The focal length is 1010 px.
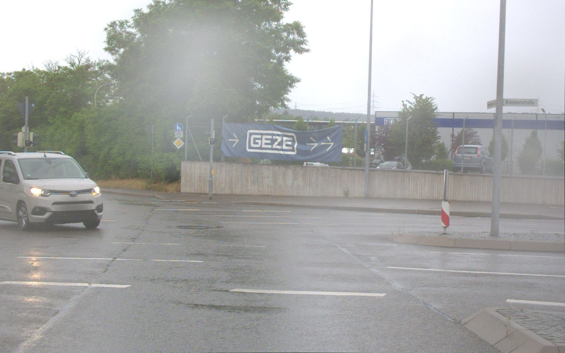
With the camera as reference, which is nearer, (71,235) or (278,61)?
(71,235)

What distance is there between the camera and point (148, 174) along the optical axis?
62.9m

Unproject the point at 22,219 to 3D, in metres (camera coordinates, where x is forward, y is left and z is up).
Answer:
(22.86, 5.84, -1.05)

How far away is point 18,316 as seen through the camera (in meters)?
9.83

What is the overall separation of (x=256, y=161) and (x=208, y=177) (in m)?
3.92

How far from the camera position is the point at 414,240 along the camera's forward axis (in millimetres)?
19304

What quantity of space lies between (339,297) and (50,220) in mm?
12599

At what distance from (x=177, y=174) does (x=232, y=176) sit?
869 cm

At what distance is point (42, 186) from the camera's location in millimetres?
22603

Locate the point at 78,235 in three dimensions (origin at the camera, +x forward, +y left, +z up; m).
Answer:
(20.73, 4.16, -1.28)

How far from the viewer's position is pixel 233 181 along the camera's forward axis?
4515 cm

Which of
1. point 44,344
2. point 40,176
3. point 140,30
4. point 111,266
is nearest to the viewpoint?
point 44,344

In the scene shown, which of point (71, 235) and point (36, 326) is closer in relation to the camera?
point (36, 326)

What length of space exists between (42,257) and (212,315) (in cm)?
683

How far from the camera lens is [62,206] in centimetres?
2230

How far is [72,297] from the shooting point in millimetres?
11200

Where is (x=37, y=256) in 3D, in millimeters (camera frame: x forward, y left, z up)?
(16351, 3943, -1339)

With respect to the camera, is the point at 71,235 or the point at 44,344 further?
the point at 71,235

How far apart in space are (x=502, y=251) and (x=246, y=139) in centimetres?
2717

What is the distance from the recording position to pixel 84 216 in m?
22.8

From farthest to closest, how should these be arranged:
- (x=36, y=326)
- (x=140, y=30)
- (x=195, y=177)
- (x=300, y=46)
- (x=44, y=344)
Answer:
(x=140, y=30), (x=300, y=46), (x=195, y=177), (x=36, y=326), (x=44, y=344)

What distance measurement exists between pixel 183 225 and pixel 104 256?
7.89 m

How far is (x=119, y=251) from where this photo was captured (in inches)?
676
